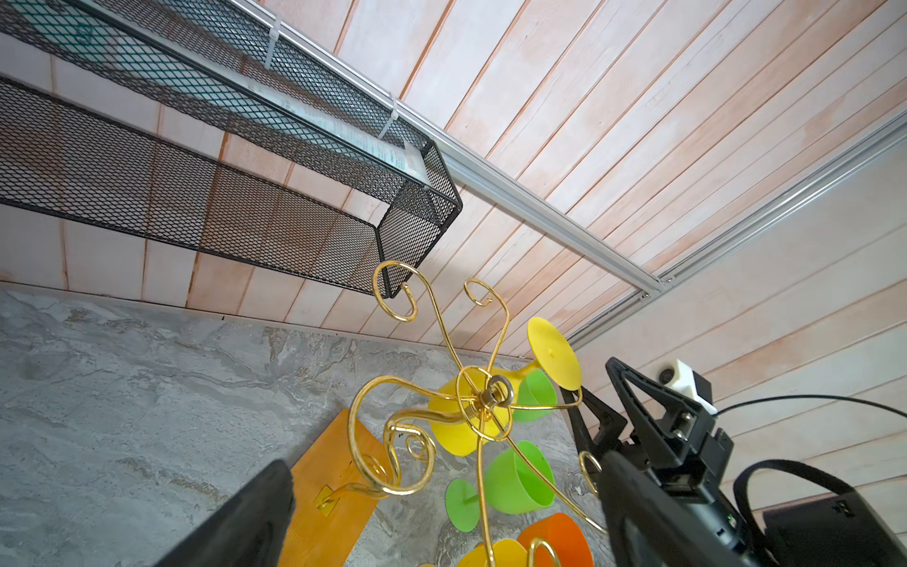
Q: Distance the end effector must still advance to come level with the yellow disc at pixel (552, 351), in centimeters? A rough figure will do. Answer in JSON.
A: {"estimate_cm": 19}
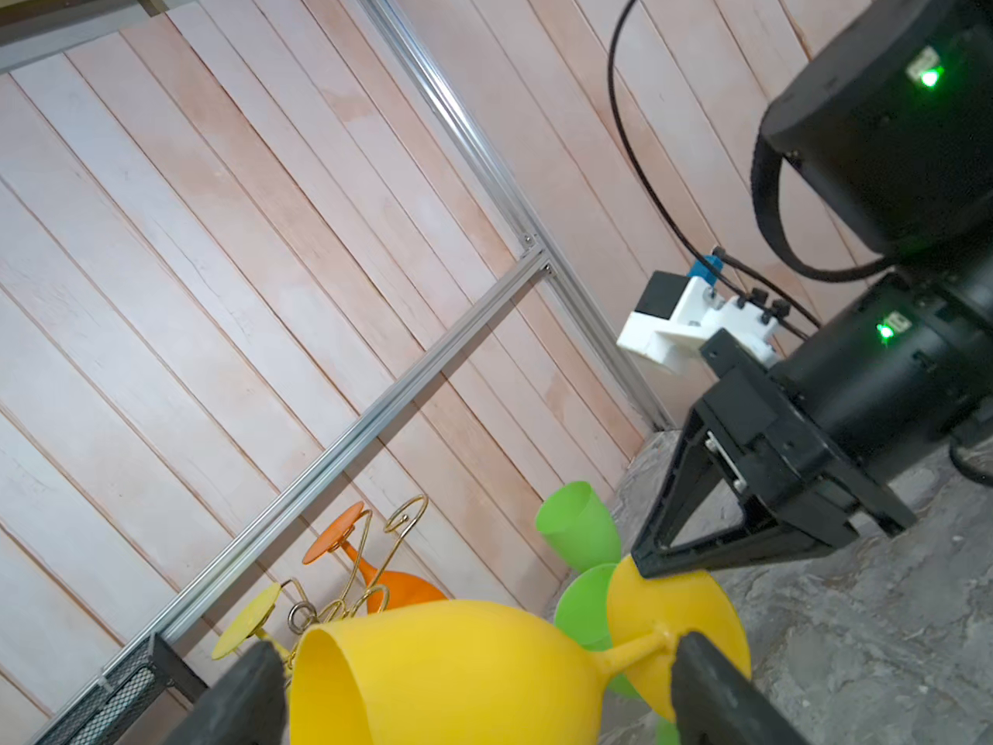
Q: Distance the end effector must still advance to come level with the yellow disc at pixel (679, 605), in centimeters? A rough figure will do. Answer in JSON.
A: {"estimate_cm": 10}
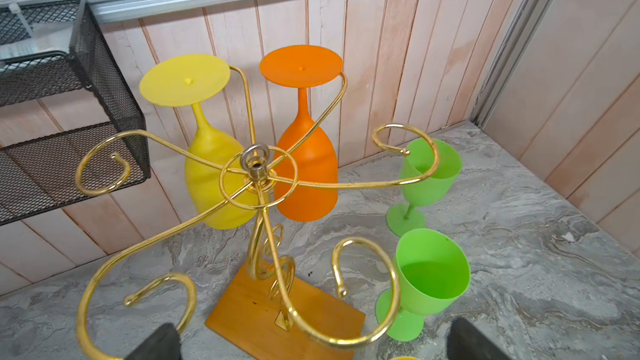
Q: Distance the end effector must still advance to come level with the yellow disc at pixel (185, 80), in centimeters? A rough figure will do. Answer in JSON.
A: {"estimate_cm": 19}
